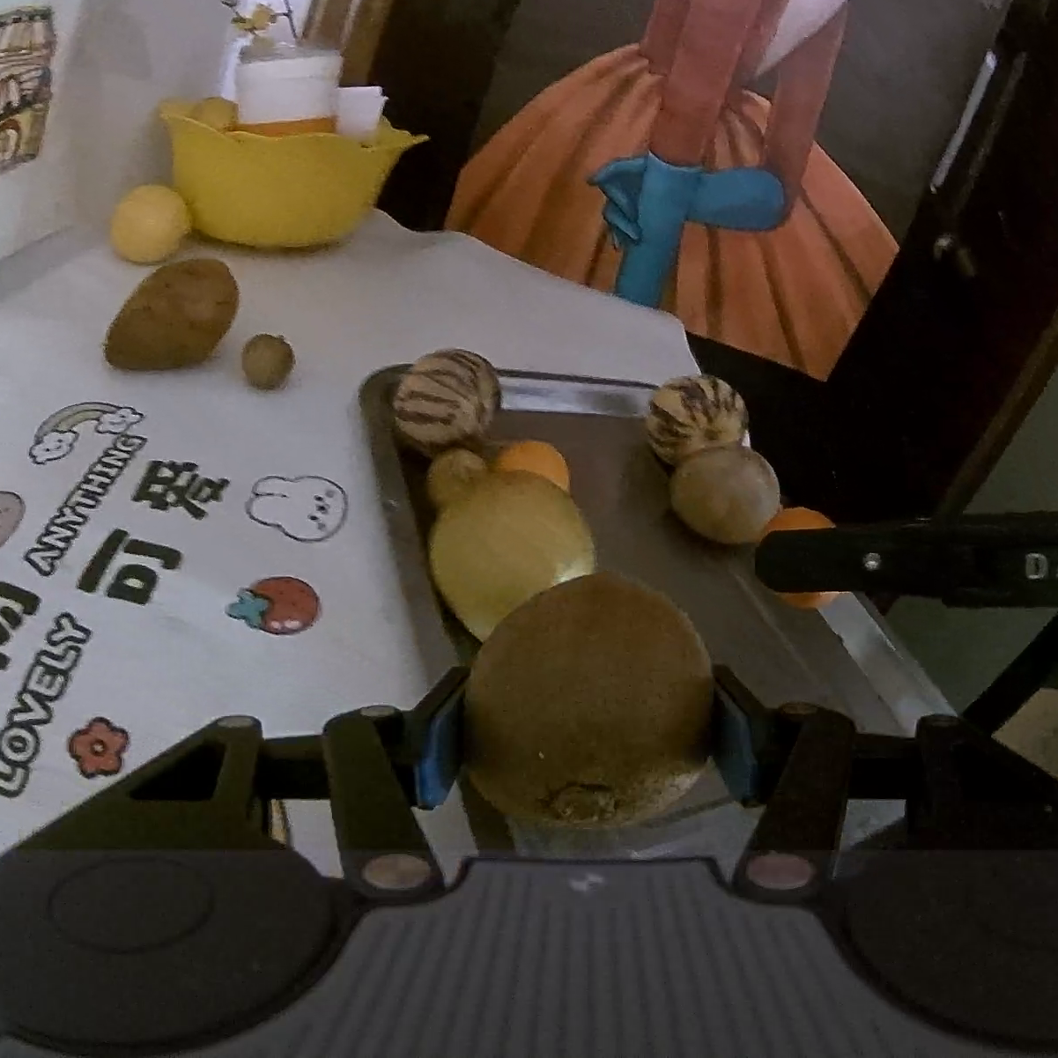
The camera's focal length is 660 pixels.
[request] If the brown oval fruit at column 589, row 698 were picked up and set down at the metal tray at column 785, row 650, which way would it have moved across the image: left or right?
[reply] right
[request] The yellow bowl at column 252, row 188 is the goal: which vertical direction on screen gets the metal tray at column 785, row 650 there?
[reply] up
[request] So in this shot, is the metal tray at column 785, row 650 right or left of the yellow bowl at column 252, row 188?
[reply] right
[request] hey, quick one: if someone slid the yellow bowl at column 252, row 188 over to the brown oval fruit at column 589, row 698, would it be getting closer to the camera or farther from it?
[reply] closer
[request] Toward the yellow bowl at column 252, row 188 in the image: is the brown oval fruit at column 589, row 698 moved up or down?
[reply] up
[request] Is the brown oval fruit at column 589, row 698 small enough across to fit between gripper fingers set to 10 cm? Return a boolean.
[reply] True
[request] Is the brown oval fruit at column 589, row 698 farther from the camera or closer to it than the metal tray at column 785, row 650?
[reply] closer
